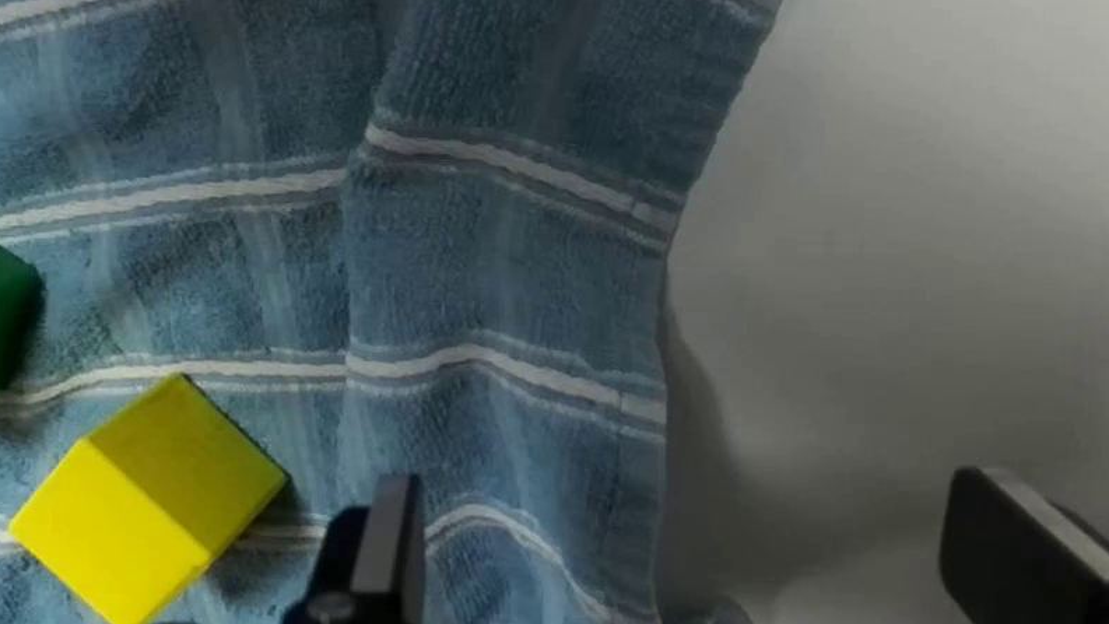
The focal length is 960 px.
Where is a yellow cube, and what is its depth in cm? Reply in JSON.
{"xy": [161, 486], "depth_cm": 27.1}
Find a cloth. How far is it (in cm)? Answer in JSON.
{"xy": [322, 115], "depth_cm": 25.7}
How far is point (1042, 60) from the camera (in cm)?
21.2
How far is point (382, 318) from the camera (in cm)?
23.1
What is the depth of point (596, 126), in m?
0.235
